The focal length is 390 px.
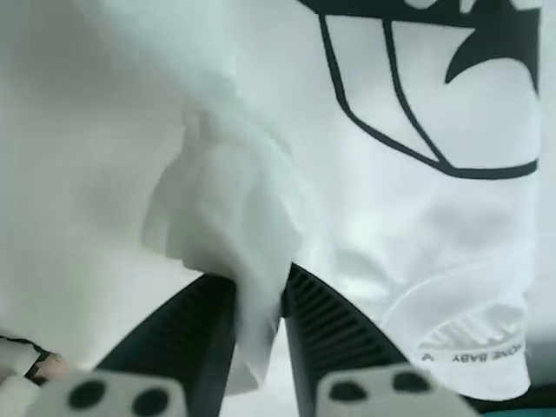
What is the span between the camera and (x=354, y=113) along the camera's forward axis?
143 millimetres

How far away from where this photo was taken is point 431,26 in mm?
131

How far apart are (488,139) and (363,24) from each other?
6.2 cm

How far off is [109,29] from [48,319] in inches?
6.35

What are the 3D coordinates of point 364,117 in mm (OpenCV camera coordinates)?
(29, -33, 144)

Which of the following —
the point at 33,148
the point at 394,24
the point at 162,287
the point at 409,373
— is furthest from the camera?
the point at 162,287

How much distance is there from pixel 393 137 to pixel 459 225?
0.047 m

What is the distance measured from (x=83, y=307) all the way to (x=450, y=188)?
19.2 cm

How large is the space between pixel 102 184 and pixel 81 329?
95 millimetres

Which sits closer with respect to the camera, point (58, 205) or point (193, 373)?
point (193, 373)

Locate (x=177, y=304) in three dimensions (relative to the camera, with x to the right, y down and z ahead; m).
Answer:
(-0.029, 0.025, 0.103)

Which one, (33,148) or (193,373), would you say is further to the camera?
(33,148)

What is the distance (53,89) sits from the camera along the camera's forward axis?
15.6cm

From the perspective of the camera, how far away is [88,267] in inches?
7.79

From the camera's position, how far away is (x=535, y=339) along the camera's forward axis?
7.52 inches

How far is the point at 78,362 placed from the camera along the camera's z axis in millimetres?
230

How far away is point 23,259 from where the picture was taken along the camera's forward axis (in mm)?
199

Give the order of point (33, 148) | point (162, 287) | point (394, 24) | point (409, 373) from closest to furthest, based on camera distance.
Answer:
point (409, 373) → point (394, 24) → point (33, 148) → point (162, 287)

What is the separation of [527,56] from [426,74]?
0.033m

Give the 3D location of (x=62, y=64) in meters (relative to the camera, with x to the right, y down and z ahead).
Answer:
(-0.086, -0.055, 0.151)

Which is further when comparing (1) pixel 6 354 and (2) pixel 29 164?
(1) pixel 6 354

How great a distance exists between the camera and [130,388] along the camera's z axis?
0.074 metres

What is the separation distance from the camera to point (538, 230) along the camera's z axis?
16.4cm
